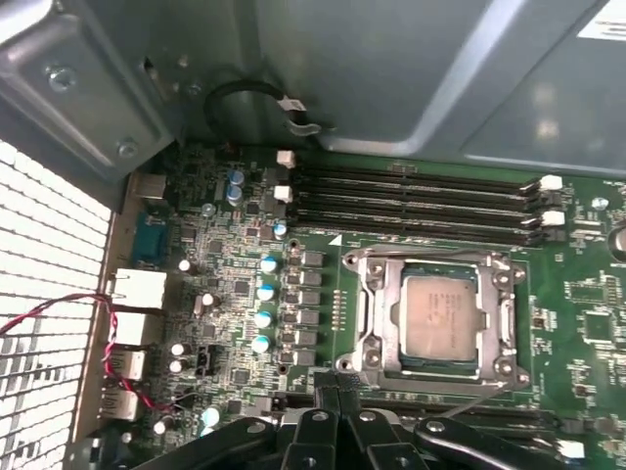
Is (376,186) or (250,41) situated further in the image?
(376,186)

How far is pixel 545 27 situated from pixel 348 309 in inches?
5.79

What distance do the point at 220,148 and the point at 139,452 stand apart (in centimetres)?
16.5

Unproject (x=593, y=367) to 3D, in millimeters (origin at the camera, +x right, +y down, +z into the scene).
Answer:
(152, 69, 207)

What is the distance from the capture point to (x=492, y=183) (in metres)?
0.225

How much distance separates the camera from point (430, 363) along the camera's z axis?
20.1 centimetres

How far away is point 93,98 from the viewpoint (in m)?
0.122

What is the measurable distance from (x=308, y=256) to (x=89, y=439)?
129mm

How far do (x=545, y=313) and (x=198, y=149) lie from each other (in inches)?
8.56

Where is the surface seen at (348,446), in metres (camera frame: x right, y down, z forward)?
(0.010, 0.058, 0.108)

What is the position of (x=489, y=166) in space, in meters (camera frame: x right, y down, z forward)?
(0.105, -0.044, 0.228)

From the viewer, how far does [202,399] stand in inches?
7.71

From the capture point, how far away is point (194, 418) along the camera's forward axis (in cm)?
19.3

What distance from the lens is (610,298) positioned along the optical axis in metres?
0.216

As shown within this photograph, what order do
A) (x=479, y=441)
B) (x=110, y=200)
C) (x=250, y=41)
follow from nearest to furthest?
1. (x=479, y=441)
2. (x=250, y=41)
3. (x=110, y=200)

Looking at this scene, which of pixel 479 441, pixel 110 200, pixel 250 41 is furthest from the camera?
pixel 110 200

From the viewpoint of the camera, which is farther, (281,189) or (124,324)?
(281,189)

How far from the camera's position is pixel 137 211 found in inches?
7.83

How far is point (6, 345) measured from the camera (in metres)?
0.120

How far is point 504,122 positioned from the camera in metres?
0.186

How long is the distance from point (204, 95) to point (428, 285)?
14.7 cm

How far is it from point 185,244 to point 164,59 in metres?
0.097

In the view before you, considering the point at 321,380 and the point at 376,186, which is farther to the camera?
the point at 376,186
